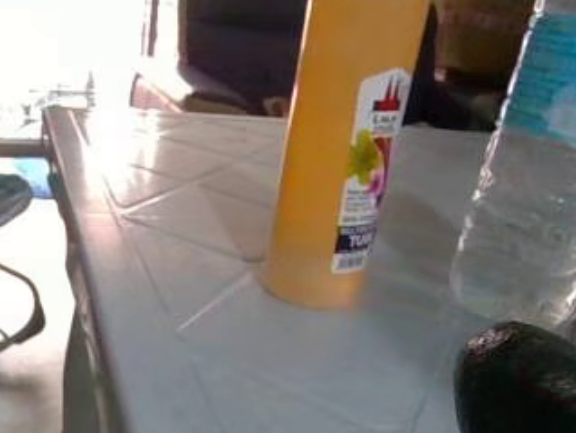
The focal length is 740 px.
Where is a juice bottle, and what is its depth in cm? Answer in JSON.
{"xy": [368, 6], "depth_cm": 31.4}
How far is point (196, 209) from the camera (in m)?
0.506
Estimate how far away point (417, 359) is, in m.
0.335
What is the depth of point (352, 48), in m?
0.321
